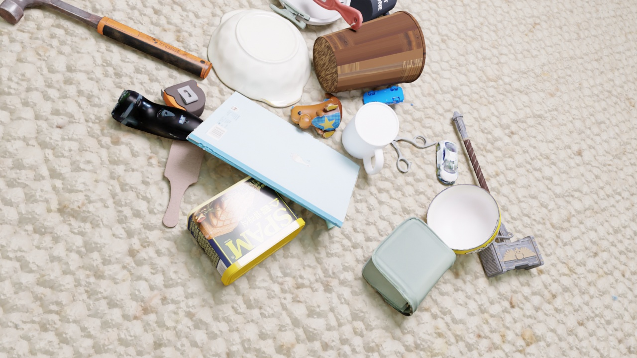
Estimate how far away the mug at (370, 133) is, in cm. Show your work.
Opposite edges: (394, 111), (365, 172)
Real size ≈ 11.3 cm
Apparent size = √((394 - 365)² + (172 - 111)²) = 68 px
Focal length ≈ 460 px
Distance = focal length × real size / apparent size = 460 × 11.3 / 68 = 76.4 cm
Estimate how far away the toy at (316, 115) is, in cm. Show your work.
Opposite edges: (290, 115), (342, 115)
Real size ≈ 9.1 cm
Apparent size = 342 - 290 = 52 px
Distance = focal length × real size / apparent size = 460 × 9.1 / 52 = 80.5 cm
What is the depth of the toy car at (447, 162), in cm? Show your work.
Opposite edges: (446, 140), (447, 185)
Real size ≈ 8.4 cm
Apparent size = √((447 - 446)² + (185 - 140)²) = 45 px
Distance = focal length × real size / apparent size = 460 × 8.4 / 45 = 85.9 cm
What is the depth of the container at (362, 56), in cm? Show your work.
Opposite edges: (313, 59), (425, 44)
Real size ≈ 20.6 cm
Apparent size = √((425 - 313)² + (59 - 44)²) = 113 px
Distance = focal length × real size / apparent size = 460 × 20.6 / 113 = 83.9 cm
